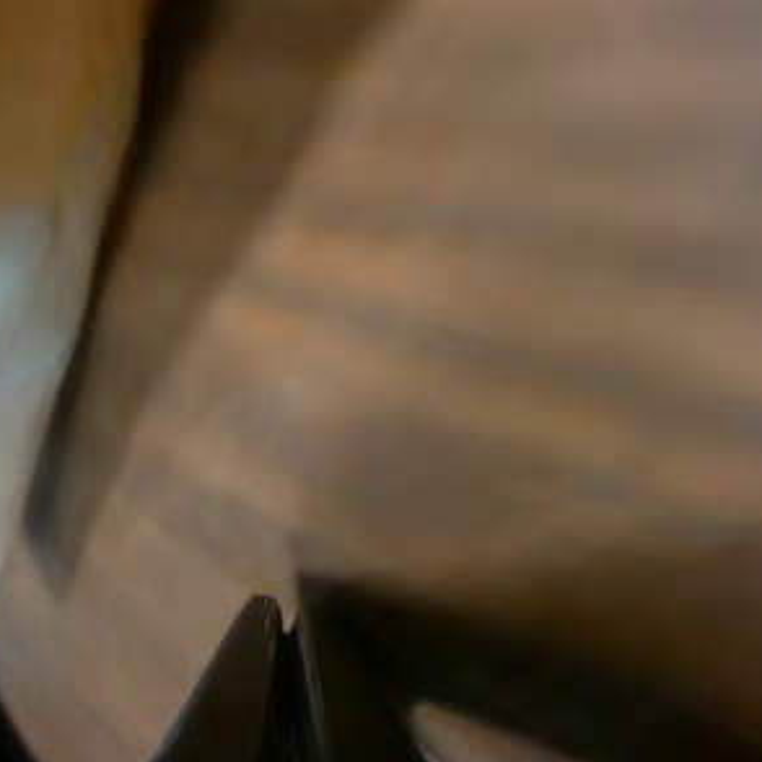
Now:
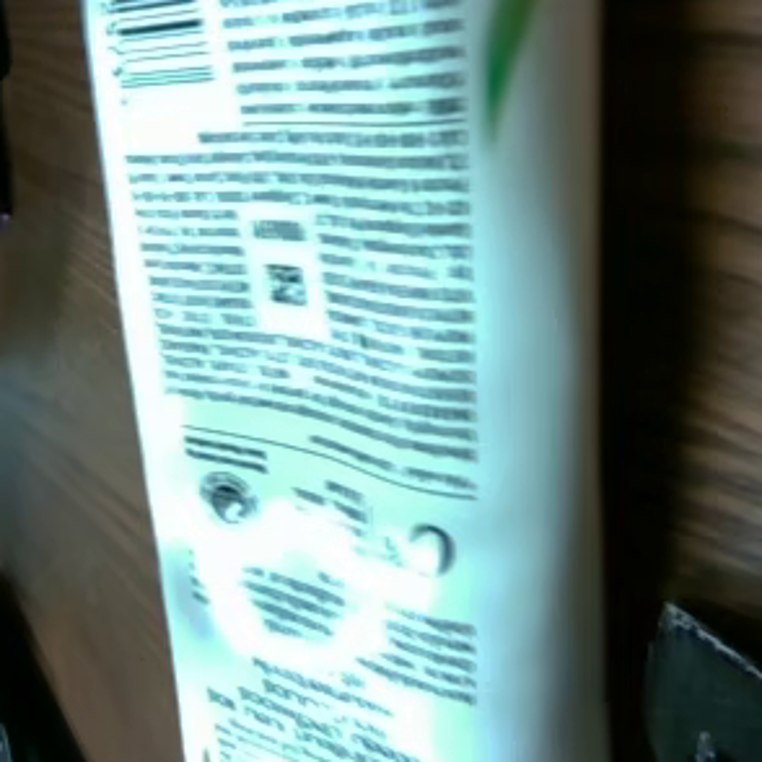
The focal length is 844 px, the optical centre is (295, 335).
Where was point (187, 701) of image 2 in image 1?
out of view
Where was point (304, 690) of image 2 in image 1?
out of view
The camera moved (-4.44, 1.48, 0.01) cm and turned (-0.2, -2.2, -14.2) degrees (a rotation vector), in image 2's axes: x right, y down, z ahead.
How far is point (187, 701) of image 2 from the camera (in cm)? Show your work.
Match in image 1: out of view, so can't triangulate
Depth ≈ 12.1 cm
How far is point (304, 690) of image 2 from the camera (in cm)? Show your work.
Match in image 1: out of view, so can't triangulate
Depth ≈ 10.5 cm
